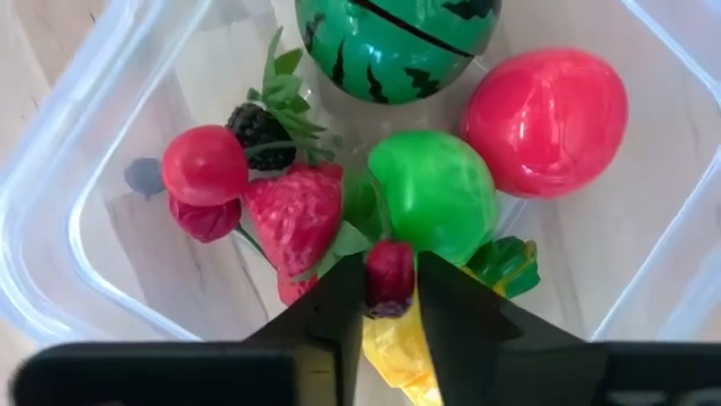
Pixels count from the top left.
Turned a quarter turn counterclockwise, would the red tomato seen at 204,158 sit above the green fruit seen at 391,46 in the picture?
no

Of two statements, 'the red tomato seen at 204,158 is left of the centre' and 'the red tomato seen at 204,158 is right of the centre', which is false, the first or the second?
the second

